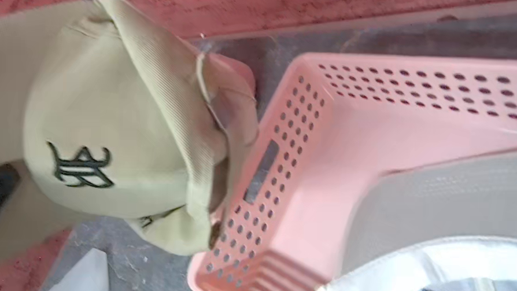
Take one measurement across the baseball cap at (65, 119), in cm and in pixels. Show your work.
True size ≈ 15.0 cm
Endpoints: (58, 4), (72, 224)
Apparent size = √((72 - 58)² + (224 - 4)²) = 220 px
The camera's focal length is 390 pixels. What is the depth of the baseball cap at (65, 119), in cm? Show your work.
Depth = focal length · true size / apparent size = 390 · 15.0 / 220 = 26.6 cm
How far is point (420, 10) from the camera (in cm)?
47.9
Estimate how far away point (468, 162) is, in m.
0.328
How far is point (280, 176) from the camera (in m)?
0.426
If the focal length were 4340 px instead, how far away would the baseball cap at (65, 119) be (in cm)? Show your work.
Depth = focal length · true size / apparent size = 4340 · 15.0 / 220 = 295.9 cm
